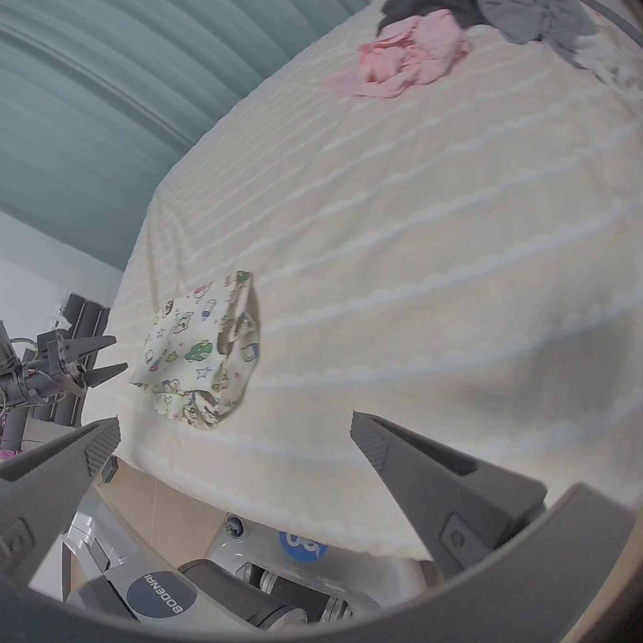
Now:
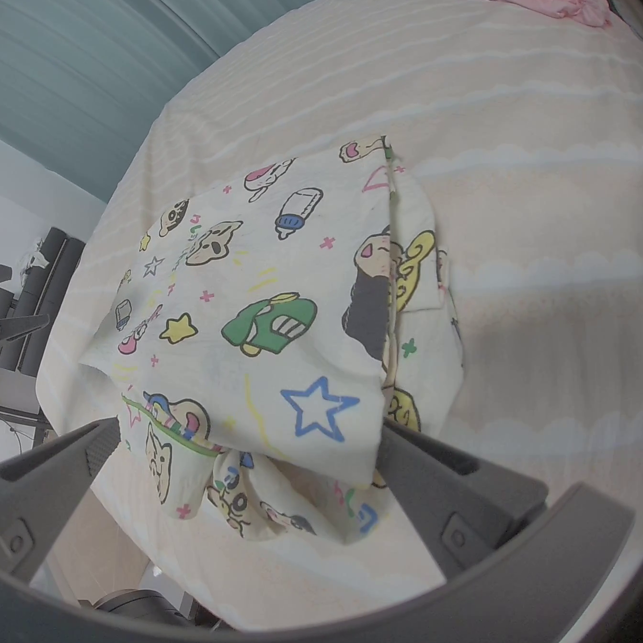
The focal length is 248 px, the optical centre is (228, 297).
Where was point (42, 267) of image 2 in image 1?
[66, 329]
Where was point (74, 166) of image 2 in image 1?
[84, 240]
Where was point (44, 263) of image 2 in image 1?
[68, 325]
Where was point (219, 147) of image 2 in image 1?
[190, 254]
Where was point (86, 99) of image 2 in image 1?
[89, 185]
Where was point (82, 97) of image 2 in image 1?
[86, 184]
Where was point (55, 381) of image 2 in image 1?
[102, 410]
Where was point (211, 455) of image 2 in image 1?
[182, 395]
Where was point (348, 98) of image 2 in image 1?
[245, 230]
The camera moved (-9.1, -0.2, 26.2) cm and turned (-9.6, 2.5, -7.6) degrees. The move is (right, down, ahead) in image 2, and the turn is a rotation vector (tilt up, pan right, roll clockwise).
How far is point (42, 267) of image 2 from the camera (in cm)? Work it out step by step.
Match in image 1: (66, 329)
Lens distortion: too large to triangulate
Estimated depth ≈ 168.9 cm
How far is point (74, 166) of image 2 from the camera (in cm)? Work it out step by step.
Match in image 1: (84, 240)
Lens distortion: too large to triangulate
Estimated depth ≈ 173.4 cm
